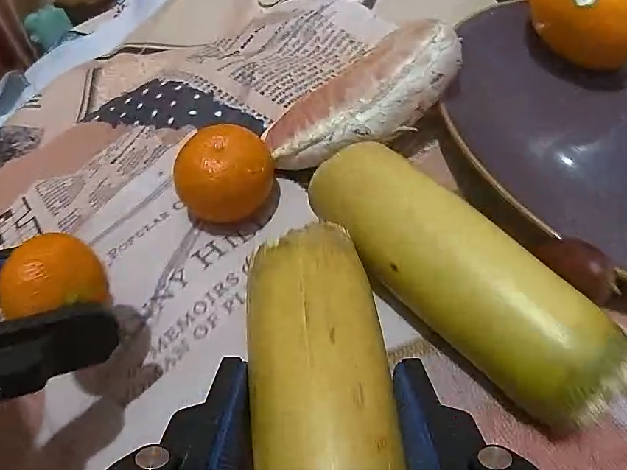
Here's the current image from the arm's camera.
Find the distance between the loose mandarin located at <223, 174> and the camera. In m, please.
about 0.151 m
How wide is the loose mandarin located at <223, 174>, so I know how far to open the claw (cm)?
about 3.7 cm
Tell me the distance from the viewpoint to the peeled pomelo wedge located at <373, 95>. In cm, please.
about 15.5 cm
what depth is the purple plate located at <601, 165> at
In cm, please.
about 15.7 cm
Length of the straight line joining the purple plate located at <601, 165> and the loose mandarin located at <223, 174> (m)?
about 0.149 m
